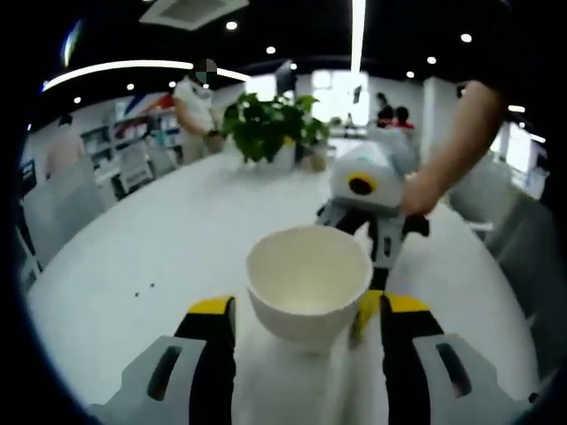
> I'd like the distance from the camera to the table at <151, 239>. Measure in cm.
30.3 cm
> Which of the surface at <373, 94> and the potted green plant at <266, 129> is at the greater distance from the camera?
the surface at <373, 94>
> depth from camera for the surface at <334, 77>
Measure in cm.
394.7 cm
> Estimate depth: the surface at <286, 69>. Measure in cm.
157.1 cm
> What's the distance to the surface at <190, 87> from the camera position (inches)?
35.6 in
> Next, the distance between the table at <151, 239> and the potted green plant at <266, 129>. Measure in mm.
441 mm
